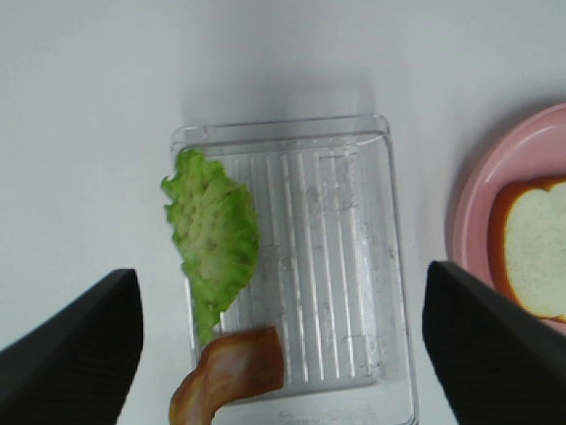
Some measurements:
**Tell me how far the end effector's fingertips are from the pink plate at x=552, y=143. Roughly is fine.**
The distance separating the pink plate from the fingertips is 311 mm.

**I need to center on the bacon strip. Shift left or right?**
In this image, the bacon strip sits on the gripper's left.

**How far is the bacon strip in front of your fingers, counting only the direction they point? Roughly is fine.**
The forward distance from the fingertips along the gripper's axis to the bacon strip is 158 mm.

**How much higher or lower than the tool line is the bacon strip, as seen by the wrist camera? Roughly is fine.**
Measured in the wrist cam image, the bacon strip's vertical distance from the end effector's aim line is 165 mm down.

